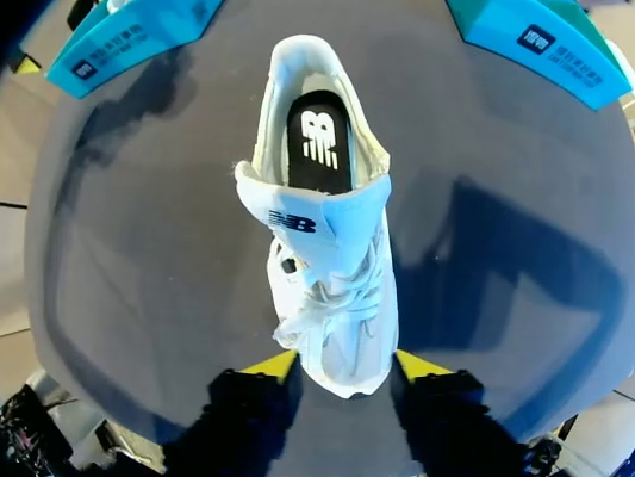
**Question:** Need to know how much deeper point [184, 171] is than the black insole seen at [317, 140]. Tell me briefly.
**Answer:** By about 5.2 cm.

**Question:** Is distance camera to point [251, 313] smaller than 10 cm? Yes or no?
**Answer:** no

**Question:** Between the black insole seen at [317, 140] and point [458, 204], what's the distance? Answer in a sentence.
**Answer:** The distance is about 15.8 cm.

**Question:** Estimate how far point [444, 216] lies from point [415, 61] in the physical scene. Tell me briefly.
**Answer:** About 21.0 cm, straight-line.

